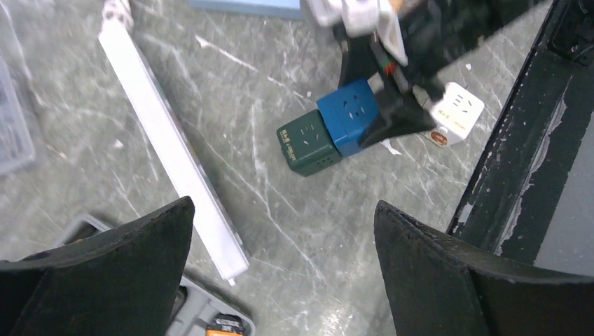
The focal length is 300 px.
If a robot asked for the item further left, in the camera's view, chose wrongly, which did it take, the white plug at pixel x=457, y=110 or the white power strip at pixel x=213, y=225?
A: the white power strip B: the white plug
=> B
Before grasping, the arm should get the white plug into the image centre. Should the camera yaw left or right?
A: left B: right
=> B
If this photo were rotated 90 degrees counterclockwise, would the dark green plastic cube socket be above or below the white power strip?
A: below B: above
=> B
